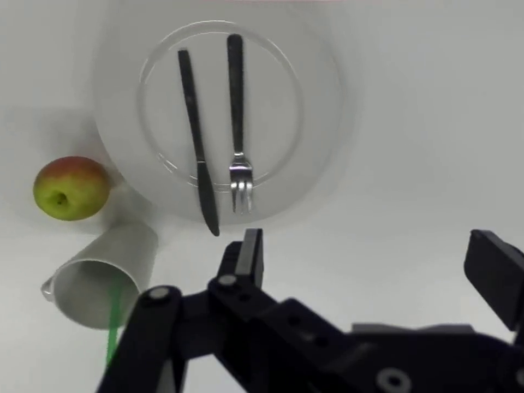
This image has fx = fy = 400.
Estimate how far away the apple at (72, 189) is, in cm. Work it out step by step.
True size ~ 6.6 cm
Edges: (72, 156), (72, 220)
Size in the image = 220 - 156 = 64 px
Distance from the camera = focal length * true size / size in the image = 400 * 6.6 / 64 = 41.2 cm
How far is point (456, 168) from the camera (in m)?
0.47
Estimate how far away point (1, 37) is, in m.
0.39
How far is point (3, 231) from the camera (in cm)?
47.0
